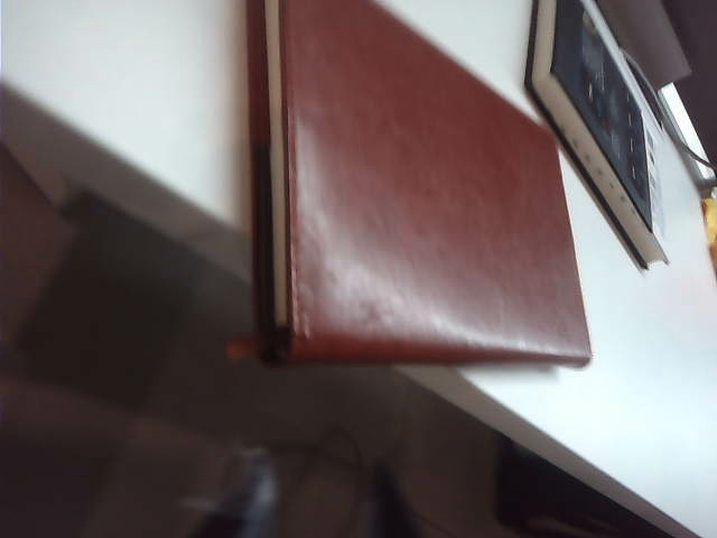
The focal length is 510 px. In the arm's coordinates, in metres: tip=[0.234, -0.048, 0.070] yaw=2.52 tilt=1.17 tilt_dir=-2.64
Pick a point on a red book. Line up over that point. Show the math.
Red book: pixel (415, 191)
Spot straight below the gripper: (184, 484)
Gap right in the image ≈ 0.058 m
Gap up in the image ≈ 0.106 m
Image right, in the arm's axes = (cos(yaw), sin(yaw)) = (cos(2.52), sin(2.52)) = (-0.813, 0.582)
Image up, in the arm's axes = (-sin(yaw), cos(yaw)) = (-0.582, -0.813)
Move = gap right × image right + gap up × image up = 0.058 × (-0.813, 0.582) + 0.106 × (-0.582, -0.813) = (-0.109, -0.052) m
Goal = tip + move = (0.234, -0.048) + (-0.109, -0.052) = (0.125, -0.100) m
Length of the move = √((-0.109)² + (-0.052)²) = 0.121 m
Lined up before moving (within 0.02 m)? 0.121 ≥ 0.02, so no
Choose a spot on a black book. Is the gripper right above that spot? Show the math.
Black book: pixel (605, 122)
Spot straight below the gripper: (184, 484)
Gap right in the image ≈ 0.296 m
Gap up in the image ≈ 0.296 m
Image right, in the arm's axes = (cos(yaw), sin(yaw)) = (cos(2.52), sin(2.52)) = (-0.813, 0.582)
Image up, in the arm's axes = (-sin(yaw), cos(yaw)) = (-0.582, -0.813)
Move = gap right × image right + gap up × image up = 0.296 × (-0.813, 0.582) + 0.296 × (-0.582, -0.813) = (-0.413, -0.068) m
Goal = tip + move = (0.234, -0.048) + (-0.413, -0.068) = (-0.179, -0.116) m
Length of the move = √((-0.413)² + (-0.068)²) = 0.419 m
Lined up (within 0.02 m)? 0.419 ≥ 0.02, so no
